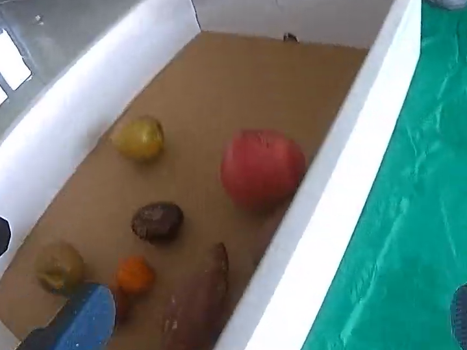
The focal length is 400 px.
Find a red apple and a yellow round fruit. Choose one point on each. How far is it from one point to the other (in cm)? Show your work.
Red apple: pixel (261, 166), depth ≈ 29.4 cm
Yellow round fruit: pixel (138, 140), depth ≈ 37.6 cm
Offset across the image ≈ 12.7 cm
Depth offset = 37.6 - 29.4 = 8.2 cm
Distance = √(offset across the image² + depth offset²) = √(12.7² + 8.2²) = 15.1 cm
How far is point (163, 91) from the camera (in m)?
0.456
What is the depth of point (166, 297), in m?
0.289
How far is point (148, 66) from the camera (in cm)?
47.1
